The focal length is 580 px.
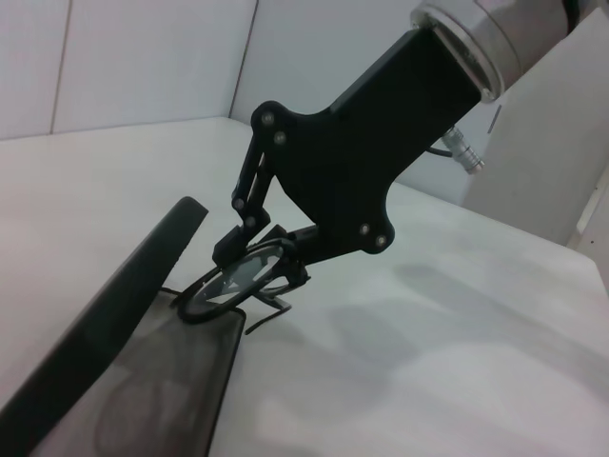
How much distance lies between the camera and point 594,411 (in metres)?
0.409

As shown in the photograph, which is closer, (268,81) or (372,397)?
(372,397)

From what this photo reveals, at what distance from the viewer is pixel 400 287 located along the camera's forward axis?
515 mm

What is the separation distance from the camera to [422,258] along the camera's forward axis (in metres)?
0.605

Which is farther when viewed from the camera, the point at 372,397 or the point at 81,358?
the point at 372,397

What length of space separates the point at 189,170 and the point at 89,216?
196 millimetres

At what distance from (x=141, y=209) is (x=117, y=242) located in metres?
0.072

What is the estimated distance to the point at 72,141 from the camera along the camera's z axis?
0.606 m

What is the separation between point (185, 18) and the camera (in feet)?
2.417

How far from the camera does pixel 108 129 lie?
68.2cm

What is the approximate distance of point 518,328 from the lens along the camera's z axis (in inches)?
19.93

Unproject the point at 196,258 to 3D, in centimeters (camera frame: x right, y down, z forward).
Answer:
(-7.9, 2.1, 44.6)

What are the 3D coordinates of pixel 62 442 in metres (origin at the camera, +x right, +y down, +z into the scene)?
(-0.099, 0.089, 0.246)

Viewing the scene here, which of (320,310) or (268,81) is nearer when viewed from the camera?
(320,310)

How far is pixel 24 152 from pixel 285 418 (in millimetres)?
379

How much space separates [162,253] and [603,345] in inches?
17.44

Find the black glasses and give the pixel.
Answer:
(239, 280)

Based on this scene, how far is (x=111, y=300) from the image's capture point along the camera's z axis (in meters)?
0.206
